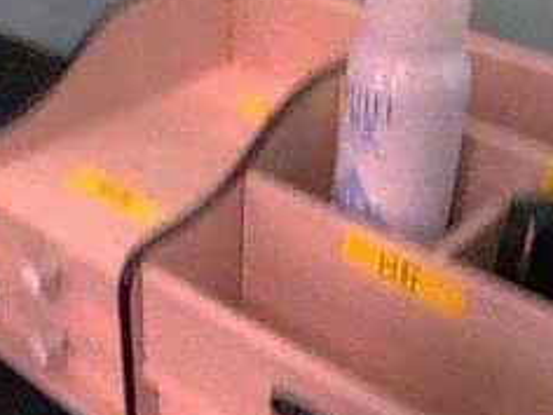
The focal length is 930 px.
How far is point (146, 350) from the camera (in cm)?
34.9
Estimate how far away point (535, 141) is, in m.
0.393
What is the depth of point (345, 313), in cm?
35.0
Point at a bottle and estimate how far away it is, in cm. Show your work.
Pixel: (406, 94)
Endpoints: (344, 82), (468, 99)
Apparent size = √((468 - 344)² + (99 - 82)²) = 125 px
True size ≈ 4.3 cm
Depth = focal length · true size / apparent size = 930 · 4.3 / 125 = 32.0 cm
